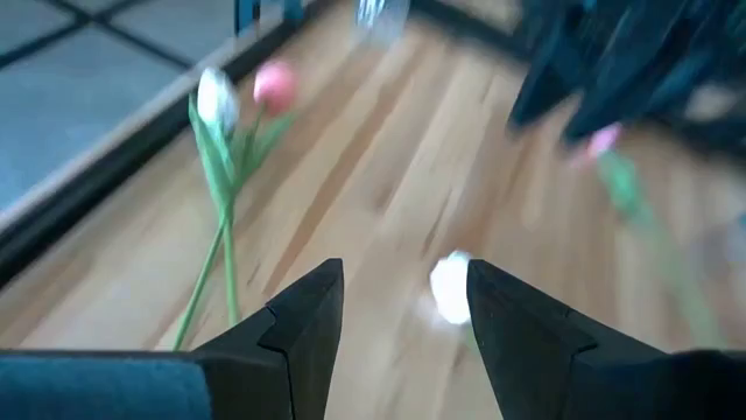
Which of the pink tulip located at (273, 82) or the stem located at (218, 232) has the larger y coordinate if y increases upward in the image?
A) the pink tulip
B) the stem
A) the pink tulip
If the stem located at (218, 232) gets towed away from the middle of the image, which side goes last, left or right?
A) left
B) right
B) right
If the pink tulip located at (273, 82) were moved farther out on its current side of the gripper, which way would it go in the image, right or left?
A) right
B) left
B) left
